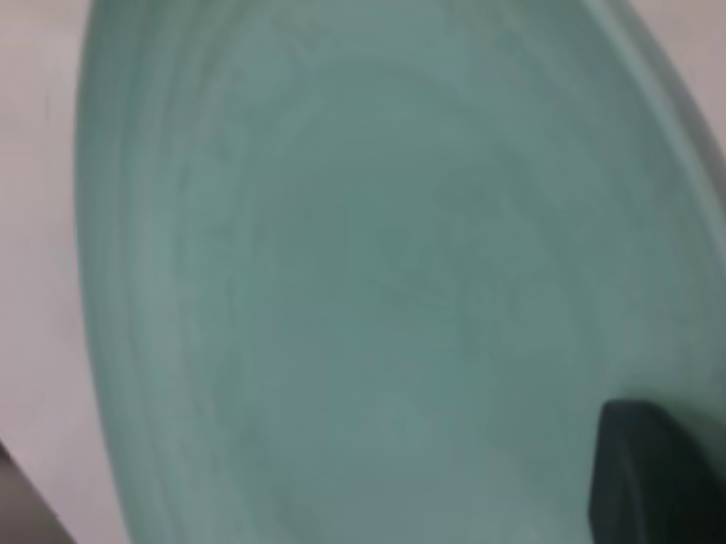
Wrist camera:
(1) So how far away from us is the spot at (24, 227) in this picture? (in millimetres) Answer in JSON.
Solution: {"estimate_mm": 422}
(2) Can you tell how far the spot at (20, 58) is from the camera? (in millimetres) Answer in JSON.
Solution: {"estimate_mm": 466}
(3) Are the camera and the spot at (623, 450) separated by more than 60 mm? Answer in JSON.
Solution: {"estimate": true}
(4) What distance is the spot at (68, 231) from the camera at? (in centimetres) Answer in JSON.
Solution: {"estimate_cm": 40.8}
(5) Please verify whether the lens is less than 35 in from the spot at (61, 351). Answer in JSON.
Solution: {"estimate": true}
